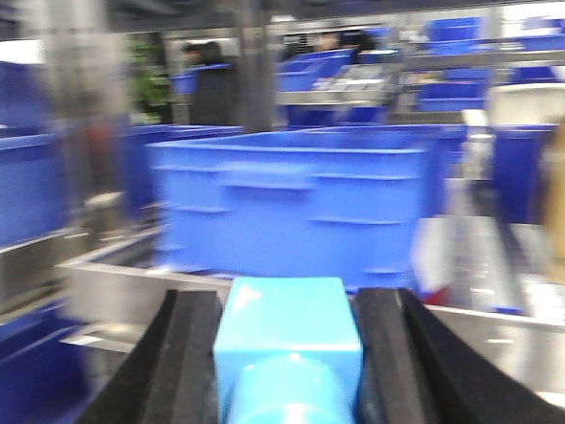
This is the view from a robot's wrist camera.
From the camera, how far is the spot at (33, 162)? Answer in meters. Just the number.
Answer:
0.714
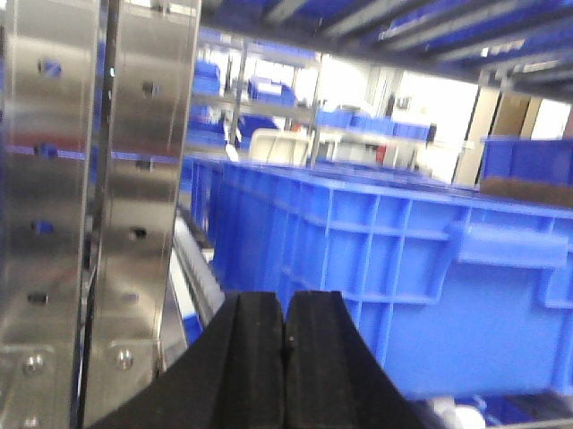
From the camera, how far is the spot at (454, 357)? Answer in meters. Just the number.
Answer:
0.355
